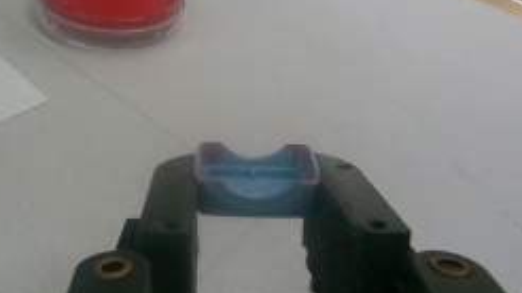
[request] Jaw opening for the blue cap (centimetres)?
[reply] about 1.1 cm
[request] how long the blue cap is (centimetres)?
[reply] about 2.2 cm
